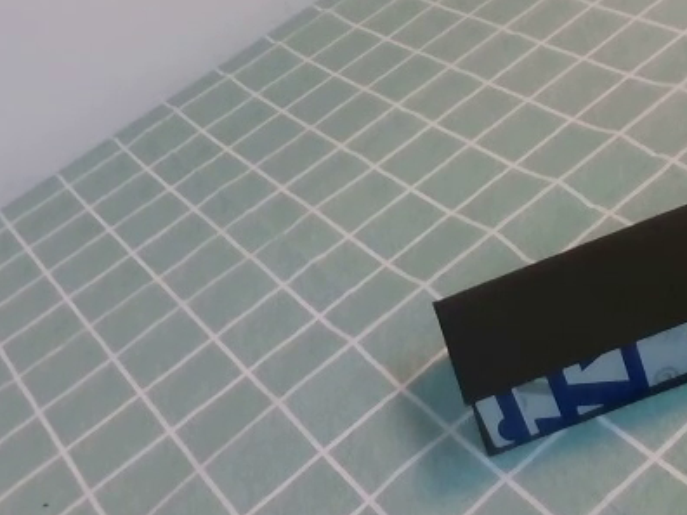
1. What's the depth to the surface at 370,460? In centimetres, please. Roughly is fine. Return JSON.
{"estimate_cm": 48}
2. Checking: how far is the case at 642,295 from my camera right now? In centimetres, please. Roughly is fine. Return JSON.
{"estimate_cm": 44}
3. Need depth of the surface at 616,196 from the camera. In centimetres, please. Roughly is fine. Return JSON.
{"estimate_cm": 54}
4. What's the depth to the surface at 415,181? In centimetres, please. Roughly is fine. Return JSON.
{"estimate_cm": 62}
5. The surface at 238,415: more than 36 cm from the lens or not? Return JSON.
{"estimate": true}
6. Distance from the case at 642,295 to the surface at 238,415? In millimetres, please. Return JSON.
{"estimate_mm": 212}
